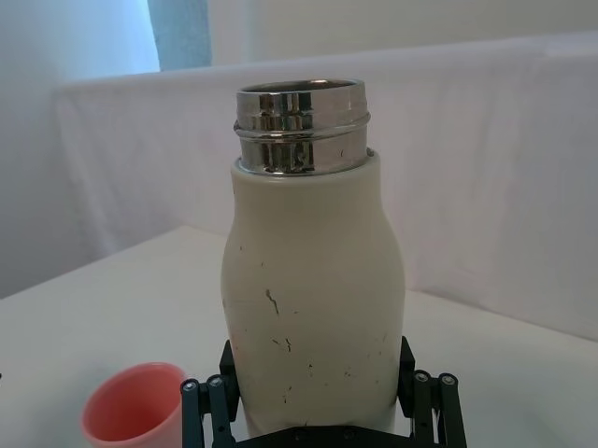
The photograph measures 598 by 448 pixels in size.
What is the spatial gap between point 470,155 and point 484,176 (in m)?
0.027

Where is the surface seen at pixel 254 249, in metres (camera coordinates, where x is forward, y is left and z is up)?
(0.112, 0.014, -0.006)

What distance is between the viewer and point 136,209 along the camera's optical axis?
0.825 m

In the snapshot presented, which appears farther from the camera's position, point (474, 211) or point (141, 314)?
point (141, 314)

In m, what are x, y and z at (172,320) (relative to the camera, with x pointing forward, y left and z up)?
(0.471, 0.166, -0.117)

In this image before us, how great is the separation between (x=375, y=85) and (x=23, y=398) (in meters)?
0.496

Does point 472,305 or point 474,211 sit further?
point 472,305

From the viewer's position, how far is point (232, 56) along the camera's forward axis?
0.644 m

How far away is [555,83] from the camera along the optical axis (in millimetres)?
326

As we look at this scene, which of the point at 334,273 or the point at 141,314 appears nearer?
the point at 334,273

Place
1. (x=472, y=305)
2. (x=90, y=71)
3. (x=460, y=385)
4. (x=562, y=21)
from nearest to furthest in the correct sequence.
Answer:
1. (x=460, y=385)
2. (x=562, y=21)
3. (x=472, y=305)
4. (x=90, y=71)

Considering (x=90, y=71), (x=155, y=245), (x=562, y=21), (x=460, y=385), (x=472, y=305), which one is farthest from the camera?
(x=90, y=71)

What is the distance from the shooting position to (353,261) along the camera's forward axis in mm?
110

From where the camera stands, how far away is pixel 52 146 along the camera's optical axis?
86.1cm

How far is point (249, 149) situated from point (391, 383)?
0.330 feet

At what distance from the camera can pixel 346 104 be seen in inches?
3.98

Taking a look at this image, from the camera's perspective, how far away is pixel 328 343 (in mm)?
115

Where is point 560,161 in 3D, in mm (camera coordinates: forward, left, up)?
(345, -244, 64)

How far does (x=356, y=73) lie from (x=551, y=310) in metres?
0.347

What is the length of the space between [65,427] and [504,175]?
0.484 m

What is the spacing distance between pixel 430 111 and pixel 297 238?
1.149 feet

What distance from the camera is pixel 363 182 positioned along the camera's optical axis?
10.7 centimetres

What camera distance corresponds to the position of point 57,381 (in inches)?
15.00
